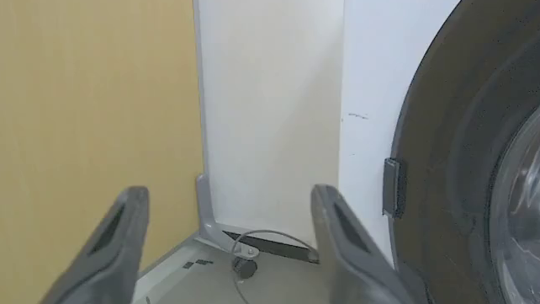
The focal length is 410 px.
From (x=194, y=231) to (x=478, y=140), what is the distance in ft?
3.109

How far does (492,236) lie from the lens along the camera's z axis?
436mm

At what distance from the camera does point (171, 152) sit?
105.0 cm

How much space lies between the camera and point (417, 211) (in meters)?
0.416

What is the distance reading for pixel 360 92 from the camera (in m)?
0.435

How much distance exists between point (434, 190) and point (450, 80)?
4.21 inches

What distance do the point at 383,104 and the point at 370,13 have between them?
0.089m

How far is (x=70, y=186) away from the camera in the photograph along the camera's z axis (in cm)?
77.3

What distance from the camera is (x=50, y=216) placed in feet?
2.423

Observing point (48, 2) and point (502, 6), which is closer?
point (502, 6)

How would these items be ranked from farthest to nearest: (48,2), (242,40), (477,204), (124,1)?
(242,40) > (124,1) > (48,2) > (477,204)

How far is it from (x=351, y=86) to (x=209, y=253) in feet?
3.104

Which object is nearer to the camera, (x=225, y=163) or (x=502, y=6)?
(x=502, y=6)

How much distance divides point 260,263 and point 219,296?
0.186 m

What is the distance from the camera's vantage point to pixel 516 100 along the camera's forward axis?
0.380m

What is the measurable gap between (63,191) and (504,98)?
724 mm

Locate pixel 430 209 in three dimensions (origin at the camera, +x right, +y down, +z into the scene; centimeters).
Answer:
(15.6, 5.7, 41.4)

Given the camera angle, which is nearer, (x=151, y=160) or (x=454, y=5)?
(x=454, y=5)

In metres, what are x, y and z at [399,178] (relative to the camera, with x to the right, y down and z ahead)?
(0.124, 0.027, 0.408)

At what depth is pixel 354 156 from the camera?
45.6 cm

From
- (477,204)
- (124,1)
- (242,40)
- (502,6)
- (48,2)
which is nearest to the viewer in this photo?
(502,6)

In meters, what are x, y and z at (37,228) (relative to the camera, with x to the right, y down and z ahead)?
(-0.427, 0.141, 0.717)

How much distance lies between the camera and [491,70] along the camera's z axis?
36.0 cm
